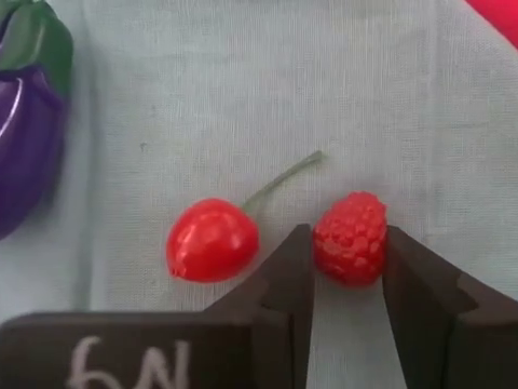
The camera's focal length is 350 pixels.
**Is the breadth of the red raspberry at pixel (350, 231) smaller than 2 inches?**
yes

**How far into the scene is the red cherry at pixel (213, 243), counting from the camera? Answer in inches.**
about 3.6 inches

